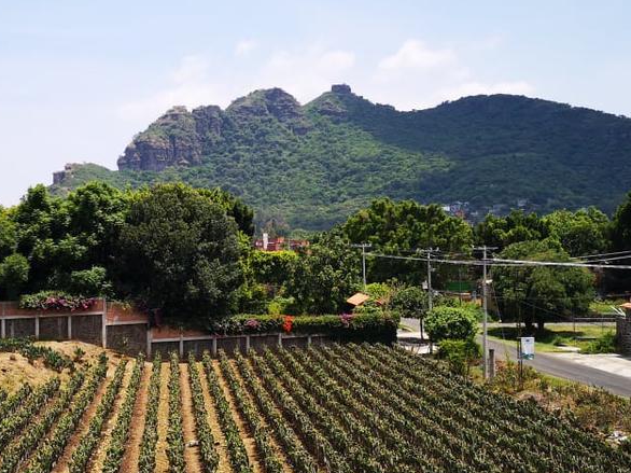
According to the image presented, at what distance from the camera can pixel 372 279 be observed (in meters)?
68.0

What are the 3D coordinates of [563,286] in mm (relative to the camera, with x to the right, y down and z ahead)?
(17516, 3560, 53866)

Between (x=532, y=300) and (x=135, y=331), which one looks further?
(x=532, y=300)

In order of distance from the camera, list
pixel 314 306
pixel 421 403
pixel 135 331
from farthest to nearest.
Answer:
1. pixel 314 306
2. pixel 135 331
3. pixel 421 403

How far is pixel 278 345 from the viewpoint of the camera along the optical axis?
155 feet

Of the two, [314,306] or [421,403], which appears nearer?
[421,403]

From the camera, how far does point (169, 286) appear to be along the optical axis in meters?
45.4

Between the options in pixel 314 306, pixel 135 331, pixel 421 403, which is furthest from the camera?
pixel 314 306

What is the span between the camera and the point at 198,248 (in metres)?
46.0

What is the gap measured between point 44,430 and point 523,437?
639 inches

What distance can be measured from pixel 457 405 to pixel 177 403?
1138 centimetres

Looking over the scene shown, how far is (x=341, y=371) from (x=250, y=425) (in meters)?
10.6

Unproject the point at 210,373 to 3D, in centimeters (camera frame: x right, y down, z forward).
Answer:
(-575, 741, 3847)

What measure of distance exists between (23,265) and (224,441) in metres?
22.5

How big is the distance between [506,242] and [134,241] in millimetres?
44587

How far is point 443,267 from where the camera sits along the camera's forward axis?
66.8 metres

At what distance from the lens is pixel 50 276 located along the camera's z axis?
4424 centimetres

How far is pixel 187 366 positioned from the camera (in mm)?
41017

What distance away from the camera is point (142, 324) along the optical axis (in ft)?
148

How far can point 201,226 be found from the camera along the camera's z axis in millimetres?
47027

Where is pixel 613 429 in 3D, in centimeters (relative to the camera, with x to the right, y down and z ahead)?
(992, 651, 2567)

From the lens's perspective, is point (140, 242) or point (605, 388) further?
point (140, 242)

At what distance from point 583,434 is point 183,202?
98.9 feet
